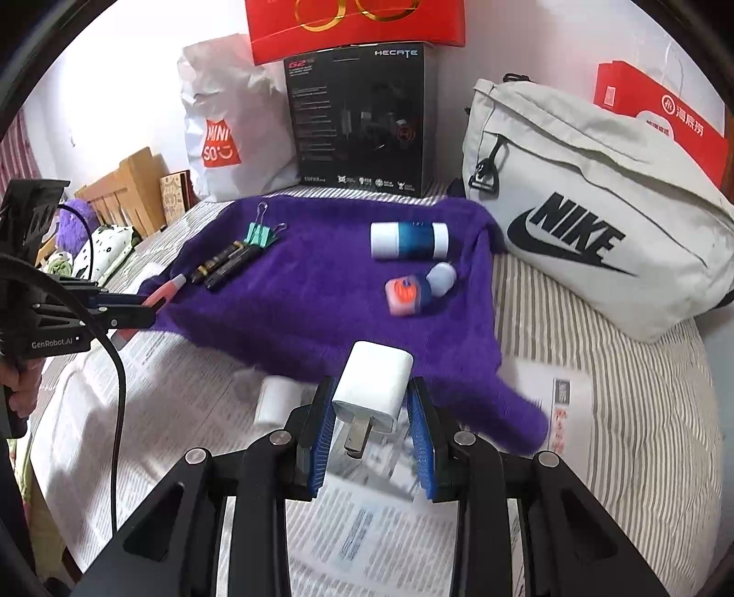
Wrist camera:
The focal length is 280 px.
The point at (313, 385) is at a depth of 7.8 in.
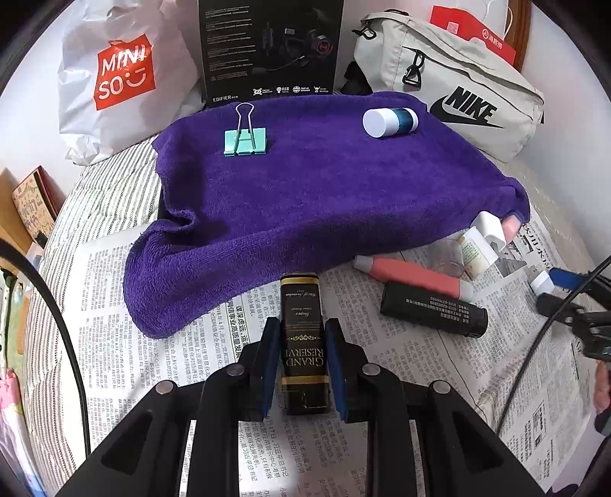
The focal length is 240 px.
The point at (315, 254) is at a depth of 5.1 in.
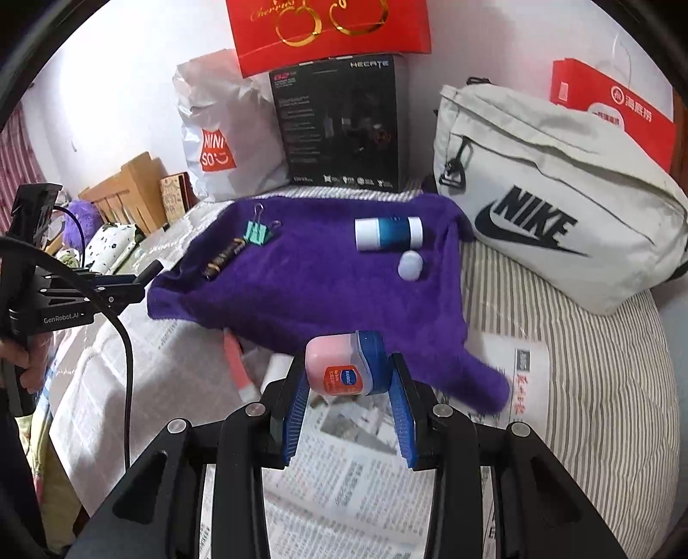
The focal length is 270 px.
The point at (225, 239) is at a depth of 14.0 in.
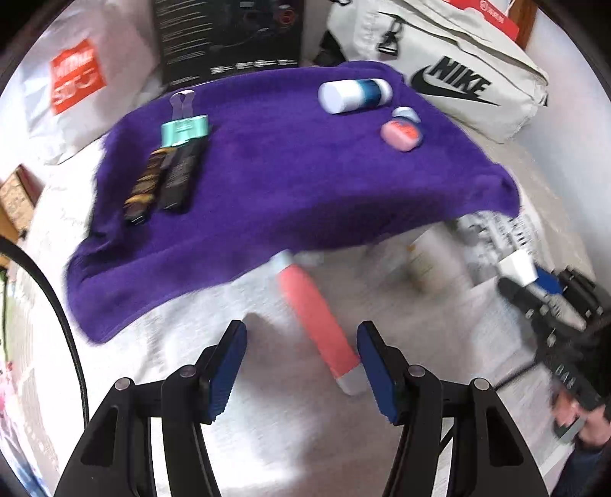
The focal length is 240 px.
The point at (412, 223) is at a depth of 5.8 in.
